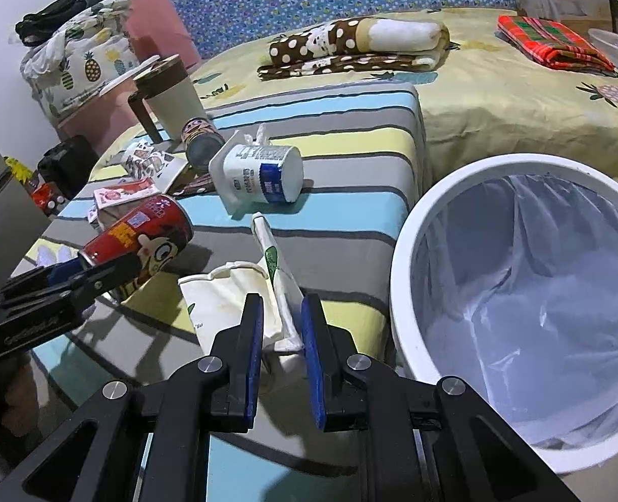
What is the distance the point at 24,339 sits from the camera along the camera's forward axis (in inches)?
3.89

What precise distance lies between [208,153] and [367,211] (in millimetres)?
213

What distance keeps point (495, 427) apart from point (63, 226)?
580 millimetres

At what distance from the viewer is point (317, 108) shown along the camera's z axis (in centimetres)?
38.7

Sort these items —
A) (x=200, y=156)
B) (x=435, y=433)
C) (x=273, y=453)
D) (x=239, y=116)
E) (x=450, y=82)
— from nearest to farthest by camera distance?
(x=435, y=433)
(x=273, y=453)
(x=200, y=156)
(x=239, y=116)
(x=450, y=82)

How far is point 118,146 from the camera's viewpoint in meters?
0.79

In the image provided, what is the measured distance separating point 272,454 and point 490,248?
0.26 metres

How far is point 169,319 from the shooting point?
0.22 metres

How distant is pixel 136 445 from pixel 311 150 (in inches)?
12.12

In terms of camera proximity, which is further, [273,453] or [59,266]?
[59,266]

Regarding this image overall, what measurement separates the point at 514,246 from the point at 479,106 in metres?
0.30

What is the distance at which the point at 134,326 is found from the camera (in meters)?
0.22

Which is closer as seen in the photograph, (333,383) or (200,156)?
(333,383)

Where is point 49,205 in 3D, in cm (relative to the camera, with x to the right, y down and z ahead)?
(-109.4, -17.5, 97.0)

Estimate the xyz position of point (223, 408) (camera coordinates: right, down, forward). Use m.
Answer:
(-0.019, 0.038, 0.065)

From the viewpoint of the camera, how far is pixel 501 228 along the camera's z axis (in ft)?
0.84

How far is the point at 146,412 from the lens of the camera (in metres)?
0.06

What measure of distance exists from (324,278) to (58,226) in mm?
493

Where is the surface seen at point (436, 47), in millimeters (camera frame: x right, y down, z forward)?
(306, -452, 555)

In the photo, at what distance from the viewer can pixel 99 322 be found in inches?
9.16

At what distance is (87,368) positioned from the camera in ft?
0.65

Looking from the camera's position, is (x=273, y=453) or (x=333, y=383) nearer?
(x=333, y=383)

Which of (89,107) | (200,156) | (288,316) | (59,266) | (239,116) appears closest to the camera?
(288,316)
